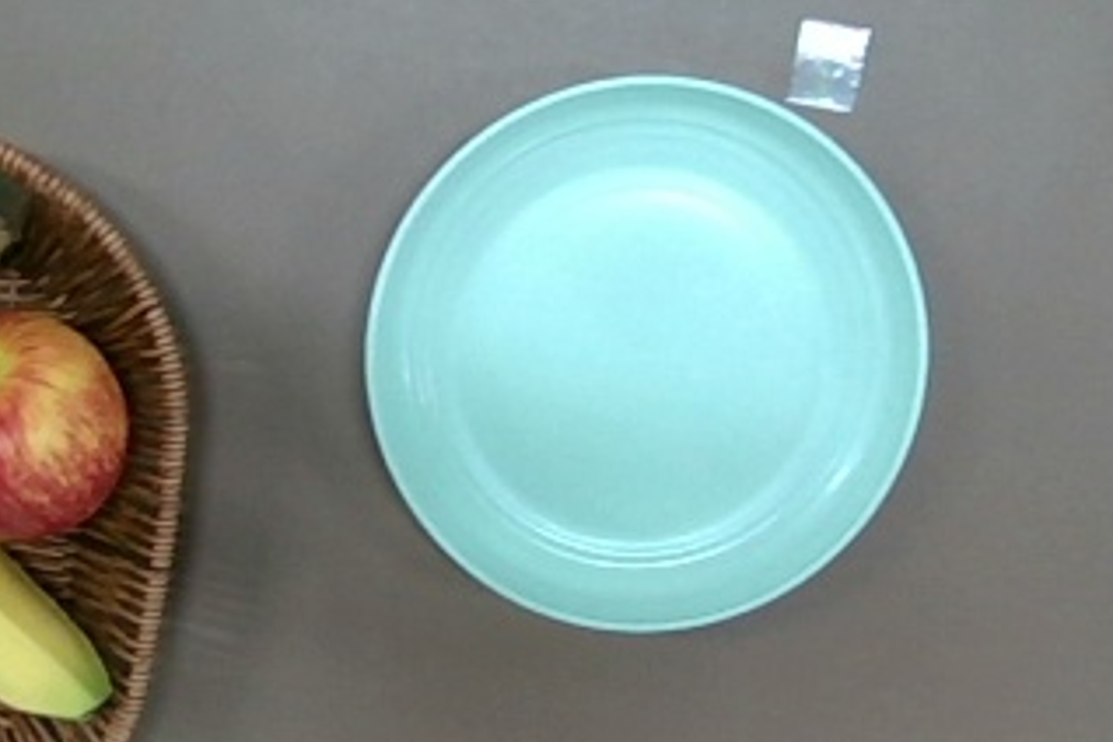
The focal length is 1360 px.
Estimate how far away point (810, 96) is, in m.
0.48
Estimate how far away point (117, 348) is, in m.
0.47
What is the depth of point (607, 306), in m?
0.49
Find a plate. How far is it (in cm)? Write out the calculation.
Position in the image: (645, 362)
Endpoints: (365, 353), (925, 353)
Apparent size = 925 - 365 = 560 px
Physical size: about 19.8 cm
Distance from the camera = focal length * physical size / apparent size = 1360 * 19.8 / 560 = 48.1 cm
